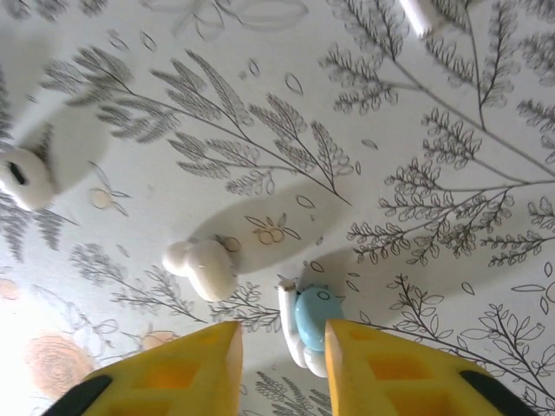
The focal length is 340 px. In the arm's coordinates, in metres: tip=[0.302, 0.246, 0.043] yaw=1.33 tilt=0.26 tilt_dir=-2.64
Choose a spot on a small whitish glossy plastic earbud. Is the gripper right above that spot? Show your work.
Small whitish glossy plastic earbud: pixel (203, 262)
Going straight down, the gripper lands at: (296, 291)
Gap right in the image ~ -0.029 m
Gap up in the image ~ 0.012 m
Image right, in the arm's axes = (cos(yaw), sin(yaw)) = (cos(1.33), sin(1.33)) = (0.238, 0.971)
Image up, in the arm's axes = (-sin(yaw), cos(yaw)) = (-0.971, 0.238)
Move = gap right * image right + gap up * image up = -0.029 * (0.238, 0.971) + 0.012 * (-0.971, 0.238) = (-0.019, -0.025) m
Target = tip + move = (0.302, 0.246) + (-0.019, -0.025) = (0.283, 0.221) m
Length of the move = sqrt((-0.019)**2 + (-0.025)**2) = 0.031 m
Lined up (within 0.02 m)? 0.031 >= 0.02, so no
